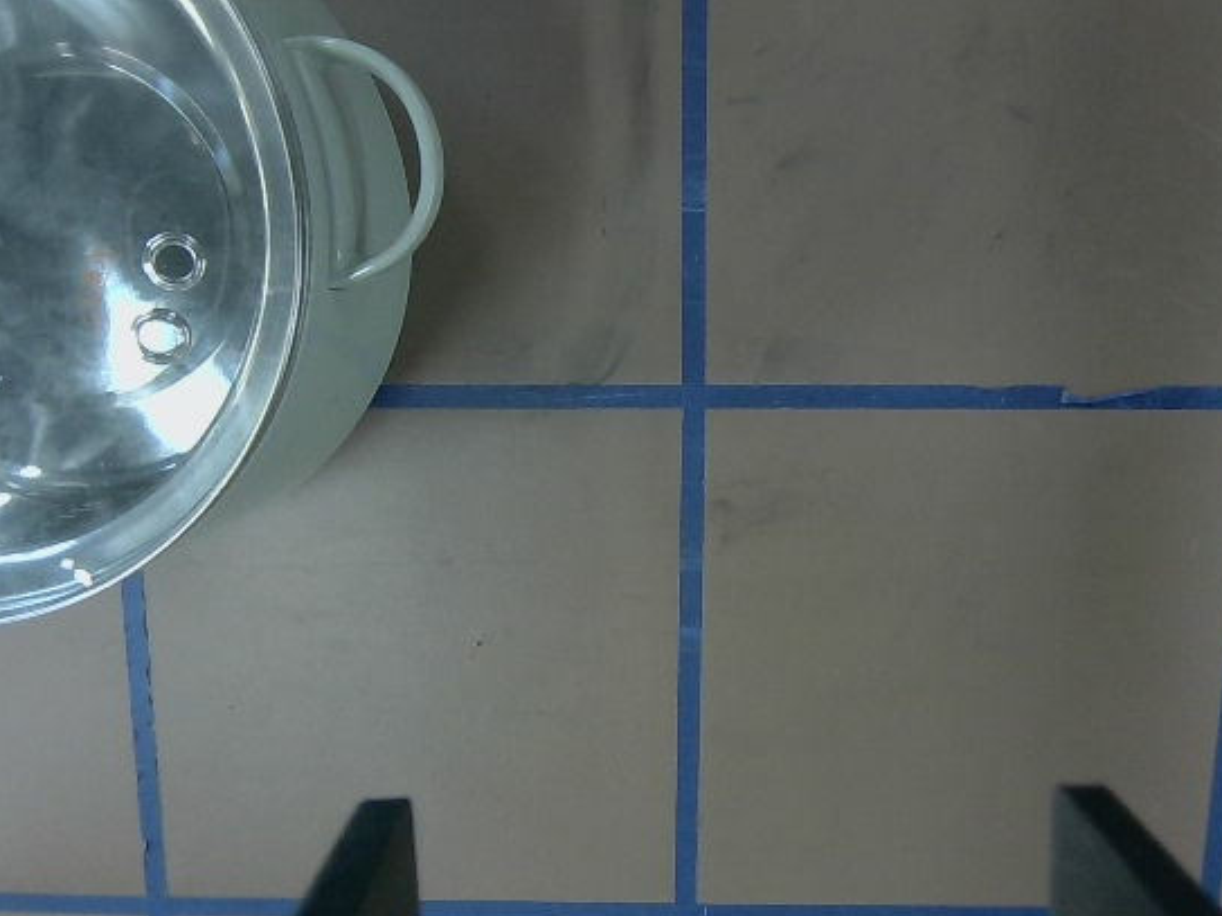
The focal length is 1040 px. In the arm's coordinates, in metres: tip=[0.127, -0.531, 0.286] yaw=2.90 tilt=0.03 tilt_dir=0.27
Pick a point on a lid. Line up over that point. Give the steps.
Lid: pixel (79, 320)
Spot straight below the gripper: (694, 495)
Offset right in the picture ≈ -0.207 m
Offset up in the picture ≈ 0.078 m
Picture right, in the arm's axes = (cos(yaw), sin(yaw)) = (cos(2.90), sin(2.90)) = (-0.971, 0.239)
Picture up, in the arm's axes = (-sin(yaw), cos(yaw)) = (-0.239, -0.971)
Move = offset right × picture right + offset up × picture up = -0.207 × (-0.971, 0.239) + 0.078 × (-0.239, -0.971) = (0.182, -0.125) m
Goal = tip + move = (0.127, -0.531) + (0.182, -0.125) = (0.309, -0.656) m
Distance to move = √(0.182² + (-0.125)²) = 0.221 m
Lined up already (within 0.02 m)? 0.221 ≥ 0.02, so no
